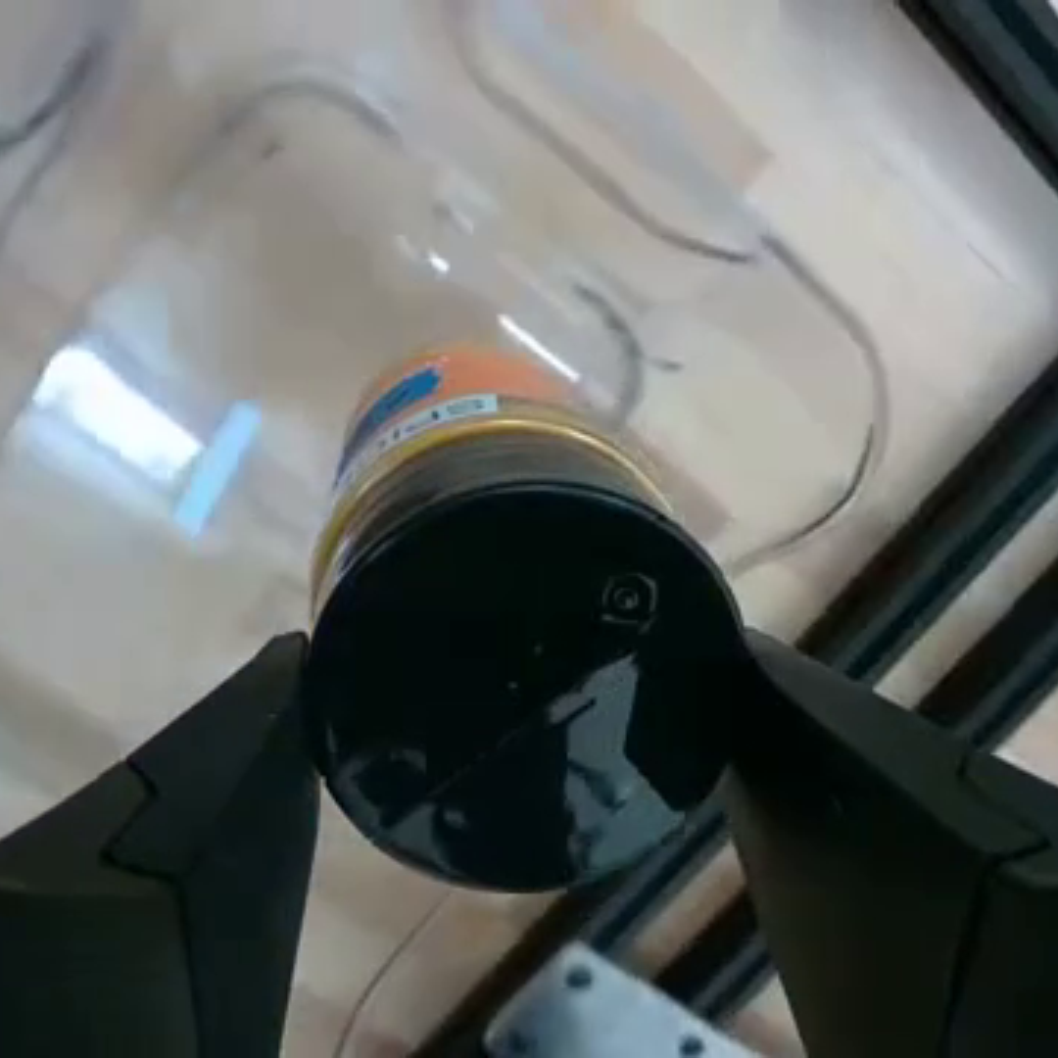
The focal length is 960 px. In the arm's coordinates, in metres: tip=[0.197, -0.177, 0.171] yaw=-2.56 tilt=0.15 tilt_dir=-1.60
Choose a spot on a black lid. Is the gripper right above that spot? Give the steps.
Black lid: pixel (530, 630)
Going straight down, the gripper lands at: (536, 690)
Offset right in the picture ~ -0.003 m
Offset up in the picture ~ 0.012 m
Picture right, in the arm's axes = (cos(yaw), sin(yaw)) = (cos(-2.56), sin(-2.56)) = (-0.836, -0.549)
Picture up, in the arm's axes = (-sin(yaw), cos(yaw)) = (0.549, -0.836)
Move = offset right * picture right + offset up * picture up = -0.003 * (-0.836, -0.549) + 0.012 * (0.549, -0.836) = (0.009, -0.008) m
New position = tip + move = (0.197, -0.177) + (0.009, -0.008) = (0.206, -0.185) m
Length of the move = sqrt(0.009**2 + (-0.008)**2) = 0.012 m
Lined up (within 0.02 m)? 0.012 < 0.02, so yes
